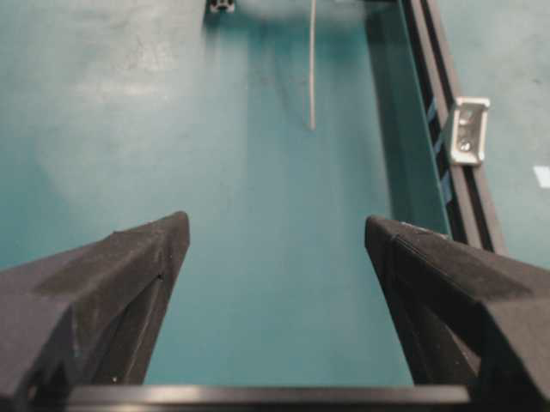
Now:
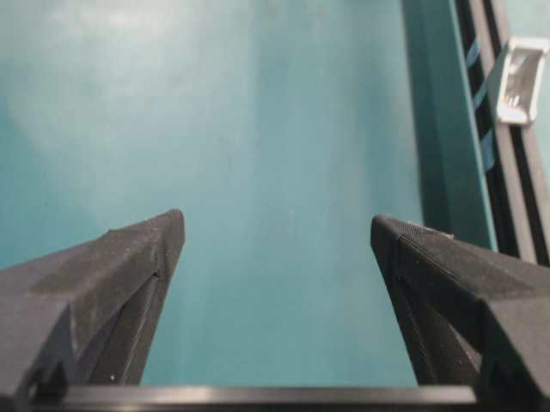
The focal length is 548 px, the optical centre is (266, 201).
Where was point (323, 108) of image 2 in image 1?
[308, 159]
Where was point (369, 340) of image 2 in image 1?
[351, 349]
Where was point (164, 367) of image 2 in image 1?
[174, 374]
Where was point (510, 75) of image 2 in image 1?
[460, 125]
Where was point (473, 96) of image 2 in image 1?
[434, 145]
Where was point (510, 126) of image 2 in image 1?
[462, 166]
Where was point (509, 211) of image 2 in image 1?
[464, 234]
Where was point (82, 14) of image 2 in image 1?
[102, 86]
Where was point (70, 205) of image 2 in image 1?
[92, 241]
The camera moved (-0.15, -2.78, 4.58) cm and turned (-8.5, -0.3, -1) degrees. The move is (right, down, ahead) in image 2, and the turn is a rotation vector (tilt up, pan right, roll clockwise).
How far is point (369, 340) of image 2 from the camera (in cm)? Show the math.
Same point in image 1: (351, 349)
Lens distortion: small
With the camera's turn undone = (351, 349) rotated by (8.5, 0.3, 1) degrees = (350, 266)
Disparity in y = 266 - 340 = -74 px
Pixels from centre = 266 - 201 = 65 px
Depth = (focal length * move down - pixels from centre * move ahead) / disparity = (548 * (-2.78) - 65 * 4.58) / (-74) = (-1523.44 - 297.7) / (-74) = -1821.14 / (-74) = 24.6 cm
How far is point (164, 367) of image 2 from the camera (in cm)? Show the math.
Same point in image 1: (174, 374)
Lens distortion: small
With the camera's turn undone = (174, 374) rotated by (8.5, 0.3, 1) degrees = (178, 286)
Disparity in y = 286 - 367 = -81 px
Pixels from centre = 286 - 201 = 85 px
Depth = (focal length * move down - pixels from centre * move ahead) / disparity = (548 * (-2.78) - 85 * 4.58) / (-81) = (-1523.44 - 389.3) / (-81) = -1912.74 / (-81) = 23.6 cm
